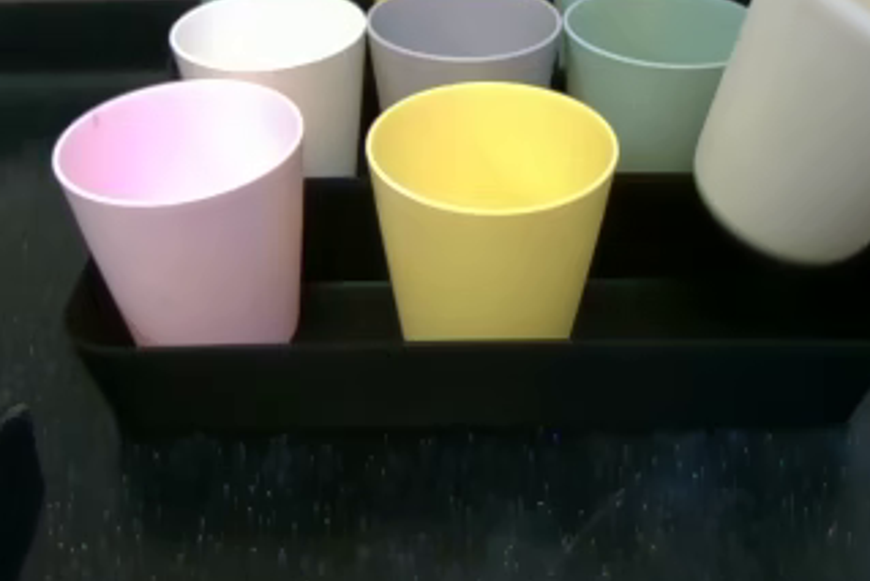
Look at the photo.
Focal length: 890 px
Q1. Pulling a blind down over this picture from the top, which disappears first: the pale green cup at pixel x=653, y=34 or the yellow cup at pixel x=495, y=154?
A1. the pale green cup

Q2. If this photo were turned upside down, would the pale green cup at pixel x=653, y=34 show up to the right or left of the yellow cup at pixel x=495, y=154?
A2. left

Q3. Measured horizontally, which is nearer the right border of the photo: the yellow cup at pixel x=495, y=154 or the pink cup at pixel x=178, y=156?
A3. the yellow cup

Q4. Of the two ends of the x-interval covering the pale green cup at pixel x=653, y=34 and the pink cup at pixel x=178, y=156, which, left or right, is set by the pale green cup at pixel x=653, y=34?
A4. right

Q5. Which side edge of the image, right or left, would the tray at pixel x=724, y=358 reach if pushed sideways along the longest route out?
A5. left

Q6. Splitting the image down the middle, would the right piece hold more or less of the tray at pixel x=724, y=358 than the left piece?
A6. more

